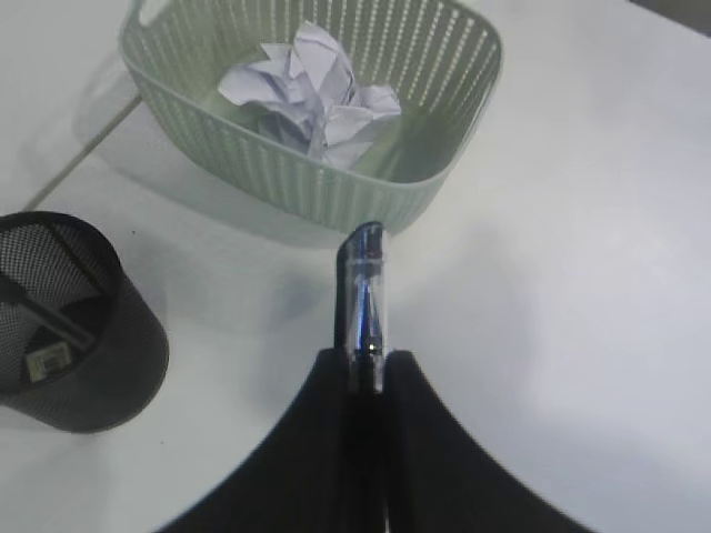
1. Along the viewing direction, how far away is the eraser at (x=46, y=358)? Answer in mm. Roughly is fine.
About 304 millimeters.
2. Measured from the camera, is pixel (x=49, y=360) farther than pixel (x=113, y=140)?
No.
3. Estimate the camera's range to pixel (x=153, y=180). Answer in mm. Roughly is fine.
About 372 millimeters.
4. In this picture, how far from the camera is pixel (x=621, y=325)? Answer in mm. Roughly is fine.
About 365 millimeters.
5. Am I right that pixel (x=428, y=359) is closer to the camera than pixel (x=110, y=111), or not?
Yes.
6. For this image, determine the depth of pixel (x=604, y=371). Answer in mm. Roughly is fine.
About 349 millimeters.
